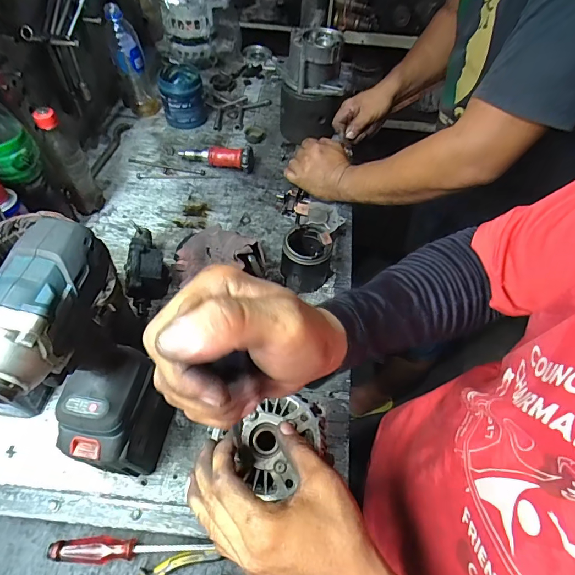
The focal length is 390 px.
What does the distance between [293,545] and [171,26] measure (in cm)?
110.0

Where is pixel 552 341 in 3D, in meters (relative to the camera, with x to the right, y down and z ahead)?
(0.187, 0.038, 0.272)

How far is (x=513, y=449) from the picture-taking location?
0.914 ft

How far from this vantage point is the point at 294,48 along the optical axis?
30.09 inches

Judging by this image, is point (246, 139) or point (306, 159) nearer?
point (306, 159)

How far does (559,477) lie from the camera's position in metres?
0.237

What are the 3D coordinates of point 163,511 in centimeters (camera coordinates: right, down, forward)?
(-15.3, 27.8, 47.7)

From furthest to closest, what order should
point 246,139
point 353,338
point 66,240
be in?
point 246,139
point 66,240
point 353,338

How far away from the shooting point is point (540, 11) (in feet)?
1.433

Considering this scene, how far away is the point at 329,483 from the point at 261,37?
2.019 m

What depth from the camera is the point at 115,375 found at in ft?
1.268

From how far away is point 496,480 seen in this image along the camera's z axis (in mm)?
283

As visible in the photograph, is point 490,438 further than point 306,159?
No

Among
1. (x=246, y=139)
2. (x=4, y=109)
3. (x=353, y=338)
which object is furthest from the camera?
(x=246, y=139)

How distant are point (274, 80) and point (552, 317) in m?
0.971

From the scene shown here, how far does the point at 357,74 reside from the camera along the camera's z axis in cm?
184.5

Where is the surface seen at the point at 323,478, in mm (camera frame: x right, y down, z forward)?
(27, 146, 294)

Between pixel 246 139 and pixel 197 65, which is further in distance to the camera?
pixel 197 65

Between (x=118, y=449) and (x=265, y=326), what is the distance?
296 millimetres

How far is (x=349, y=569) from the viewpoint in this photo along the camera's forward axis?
26.4 centimetres

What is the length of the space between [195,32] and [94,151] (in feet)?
1.302

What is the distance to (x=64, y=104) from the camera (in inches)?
29.99

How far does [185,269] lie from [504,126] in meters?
0.517
